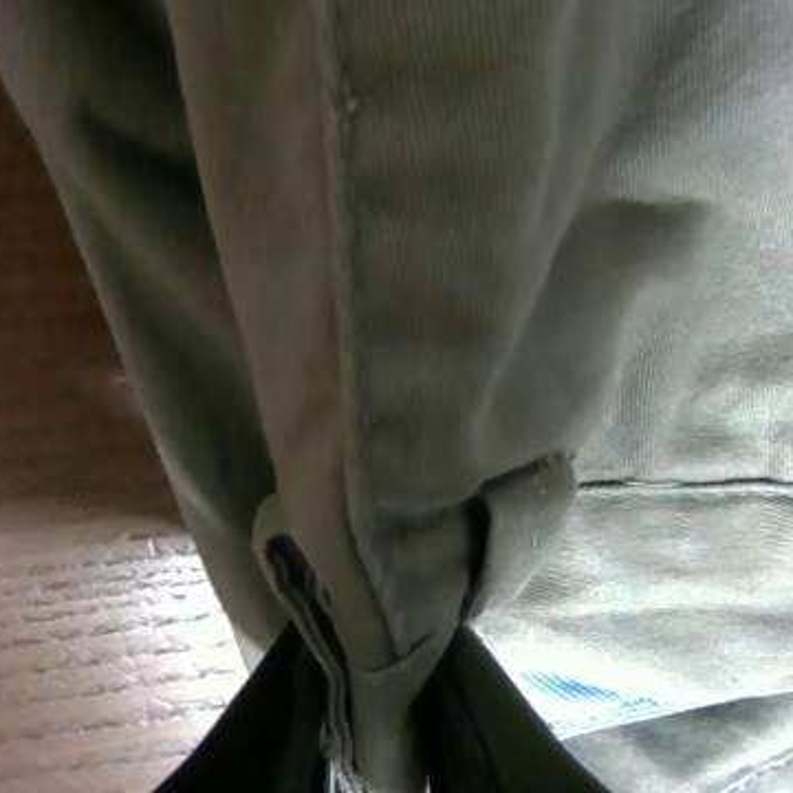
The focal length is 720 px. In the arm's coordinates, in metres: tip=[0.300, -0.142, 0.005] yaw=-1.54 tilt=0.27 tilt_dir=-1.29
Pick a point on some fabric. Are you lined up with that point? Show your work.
Fabric: pixel (584, 278)
Spot straight below the gripper: (371, 651)
Offset right in the image ≈ 0.030 m
Offset up in the image ≈ 0.047 m
Image right, in the arm's axes = (cos(yaw), sin(yaw)) = (cos(-1.54), sin(-1.54)) = (0.031, -1.000)
Image up, in the arm's axes = (-sin(yaw), cos(yaw)) = (1.000, 0.031)
Move = offset right × image right + offset up × image up = 0.030 × (0.031, -1.000) + 0.047 × (1.000, 0.031) = (0.048, -0.029) m
New position = tip + move = (0.300, -0.142) + (0.048, -0.029) = (0.348, -0.171) m
Distance to move = √(0.048² + (-0.029)²) = 0.056 m
Lined up (within 0.02 m)? 0.056 ≥ 0.02, so no
